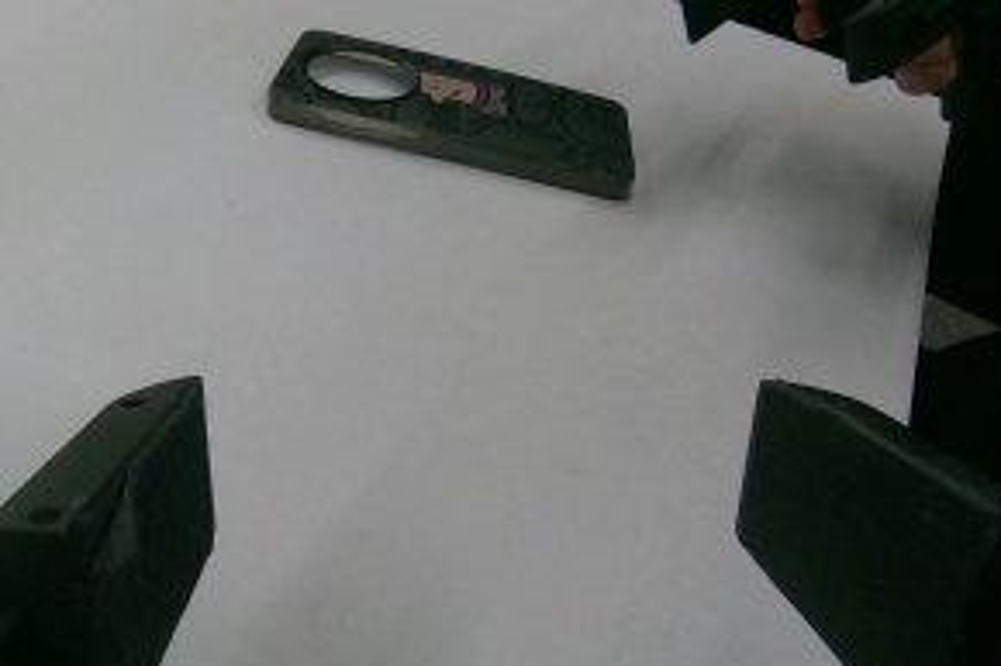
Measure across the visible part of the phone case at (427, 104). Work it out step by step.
True size ≈ 16.2 cm
Opposite edges: (281, 71), (631, 152)
Size in the image = √((631 - 281)² + (152 - 71)²) = 359 px
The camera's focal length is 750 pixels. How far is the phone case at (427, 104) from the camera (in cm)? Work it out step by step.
Distance from the camera = focal length · true size / size in the image = 750 · 16.2 / 359 = 33.8 cm
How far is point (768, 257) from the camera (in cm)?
31.7
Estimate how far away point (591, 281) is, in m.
0.285
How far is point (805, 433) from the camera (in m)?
0.092
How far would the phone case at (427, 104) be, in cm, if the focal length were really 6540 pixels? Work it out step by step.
Distance from the camera = focal length · true size / size in the image = 6540 · 16.2 / 359 = 295.1 cm
